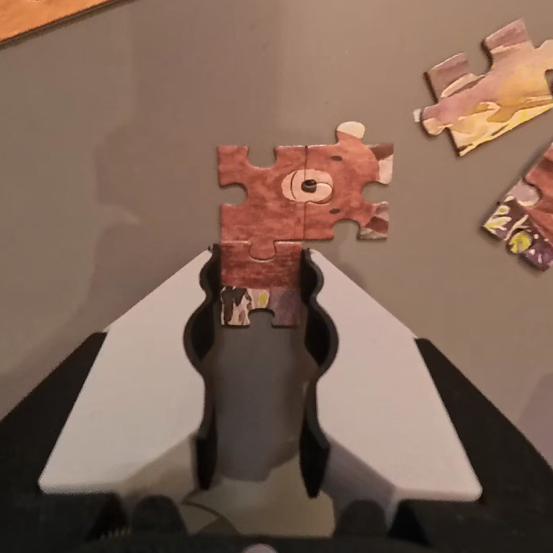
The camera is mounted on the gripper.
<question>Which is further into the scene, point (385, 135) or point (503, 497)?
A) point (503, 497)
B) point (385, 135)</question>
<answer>B)</answer>
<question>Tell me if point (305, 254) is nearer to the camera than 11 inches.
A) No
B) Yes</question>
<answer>B)</answer>
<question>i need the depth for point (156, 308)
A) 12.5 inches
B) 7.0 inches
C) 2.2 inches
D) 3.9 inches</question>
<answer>D)</answer>
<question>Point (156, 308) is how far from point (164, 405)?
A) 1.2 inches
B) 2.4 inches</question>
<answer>A)</answer>
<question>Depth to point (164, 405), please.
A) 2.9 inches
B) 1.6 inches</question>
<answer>A)</answer>
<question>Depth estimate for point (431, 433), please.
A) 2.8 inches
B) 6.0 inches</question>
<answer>A)</answer>
